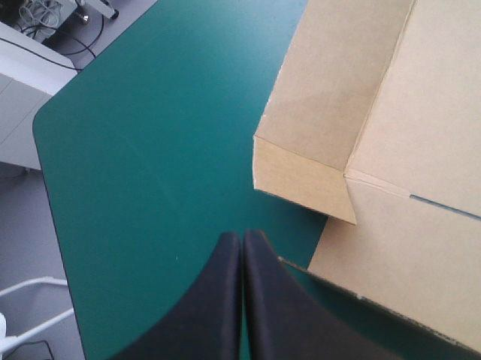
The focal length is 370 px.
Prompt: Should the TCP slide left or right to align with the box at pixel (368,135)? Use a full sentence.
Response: To grasp the box, the jaws have to slide right.

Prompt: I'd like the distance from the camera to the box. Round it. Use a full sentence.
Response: From the look of it, the box is 0.36 meters from the camera.

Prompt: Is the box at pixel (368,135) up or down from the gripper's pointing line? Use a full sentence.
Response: To aim directly at the box at pixel (368,135), the end effector must shift, in its own frame, down.

